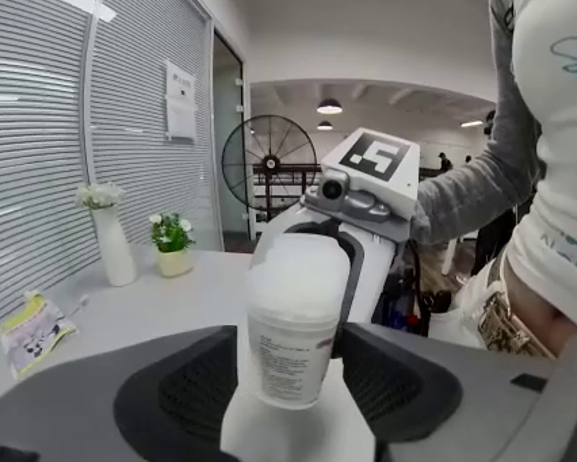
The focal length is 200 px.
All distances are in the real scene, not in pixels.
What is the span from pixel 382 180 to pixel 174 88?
1469 millimetres

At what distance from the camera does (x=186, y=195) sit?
1.361 meters

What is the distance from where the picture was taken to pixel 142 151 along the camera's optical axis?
3.011ft

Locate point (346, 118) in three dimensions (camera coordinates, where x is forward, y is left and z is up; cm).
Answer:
(363.9, -114.8, 224.1)

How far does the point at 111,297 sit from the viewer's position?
463 mm

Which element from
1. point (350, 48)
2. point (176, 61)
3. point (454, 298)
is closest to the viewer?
point (454, 298)

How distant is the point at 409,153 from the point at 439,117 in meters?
4.719

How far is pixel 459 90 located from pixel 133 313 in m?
3.776

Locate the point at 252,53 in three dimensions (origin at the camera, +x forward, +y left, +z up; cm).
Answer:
(217.2, 49.6, 238.6)

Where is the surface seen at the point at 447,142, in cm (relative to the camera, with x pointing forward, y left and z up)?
(332.2, -327.6, 178.2)

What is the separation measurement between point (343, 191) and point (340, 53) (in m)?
2.993

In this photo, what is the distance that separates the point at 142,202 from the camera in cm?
96.1

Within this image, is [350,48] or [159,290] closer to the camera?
[159,290]

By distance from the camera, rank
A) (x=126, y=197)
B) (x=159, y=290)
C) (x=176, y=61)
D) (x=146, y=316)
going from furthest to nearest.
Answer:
(x=176, y=61), (x=126, y=197), (x=159, y=290), (x=146, y=316)

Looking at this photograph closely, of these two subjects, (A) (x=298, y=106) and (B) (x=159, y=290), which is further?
(A) (x=298, y=106)

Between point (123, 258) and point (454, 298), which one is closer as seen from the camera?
point (454, 298)

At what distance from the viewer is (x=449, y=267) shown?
6.667ft

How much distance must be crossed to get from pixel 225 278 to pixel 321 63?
2842 mm

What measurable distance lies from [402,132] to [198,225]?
13.316 feet

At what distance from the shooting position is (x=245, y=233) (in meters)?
2.944

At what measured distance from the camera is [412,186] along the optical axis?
0.143 meters

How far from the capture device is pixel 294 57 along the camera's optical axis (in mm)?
2145

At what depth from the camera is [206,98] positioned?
1456mm
